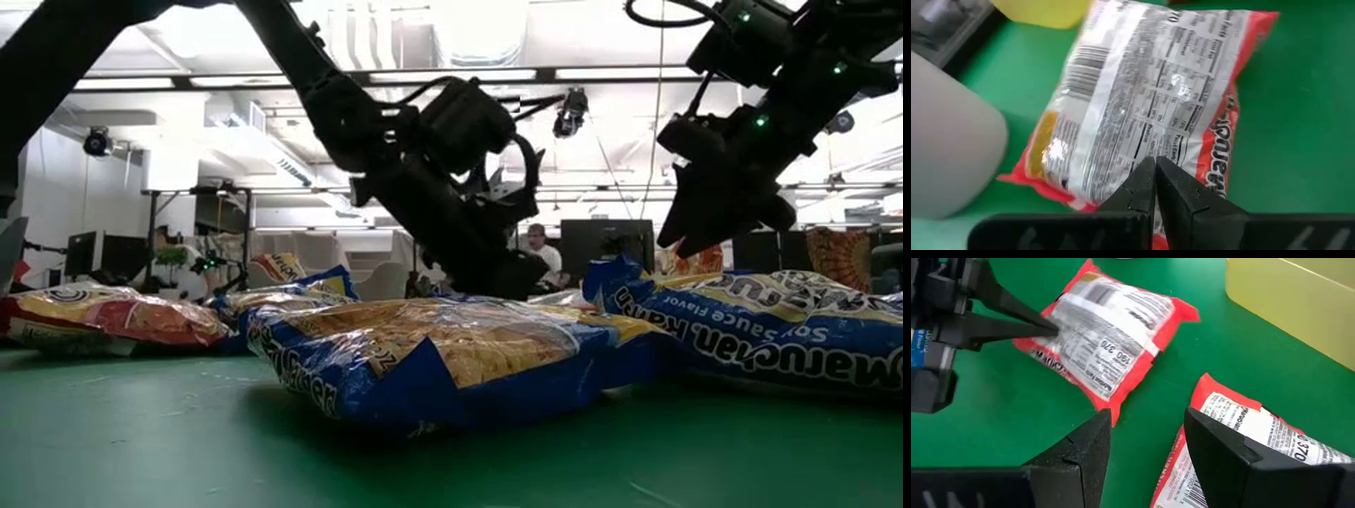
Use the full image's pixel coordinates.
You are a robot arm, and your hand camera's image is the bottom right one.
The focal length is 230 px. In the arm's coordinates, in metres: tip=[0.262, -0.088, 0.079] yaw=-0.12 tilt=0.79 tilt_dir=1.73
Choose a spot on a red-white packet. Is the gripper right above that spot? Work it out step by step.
Red-white packet: at (1113, 338)
Going straight down, the gripper lands at: (1172, 445)
Offset right in the picture ≈ -0.037 m
Offset up in the picture ≈ 0.079 m
Picture right, in the arm's axes = (cos(yaw), sin(yaw)) = (cos(-0.12), sin(-0.12)) = (0.993, -0.120)
Picture up, in the arm's axes = (-sin(yaw), cos(yaw)) = (0.120, 0.993)
Move = offset right * picture right + offset up * picture up = -0.037 * (0.993, -0.120) + 0.079 * (0.120, 0.993) = (-0.027, 0.083) m
New position = tip + move = (0.262, -0.088) + (-0.027, 0.083) = (0.235, -0.005) m
Length of the move = sqrt((-0.027)^2 + 0.083^2) = 0.087 m
Lined up (within 0.02 m)? 0.087 >= 0.02, so no
